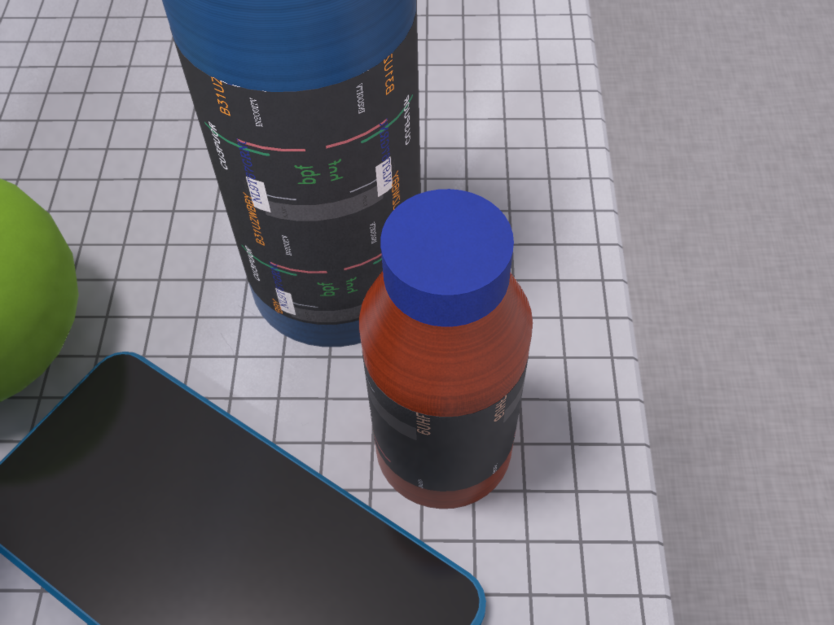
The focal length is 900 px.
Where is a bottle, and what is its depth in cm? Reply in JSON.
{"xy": [445, 348], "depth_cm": 21.1}
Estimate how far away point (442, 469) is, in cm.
25.6
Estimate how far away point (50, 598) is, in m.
0.270
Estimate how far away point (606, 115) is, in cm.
165.8
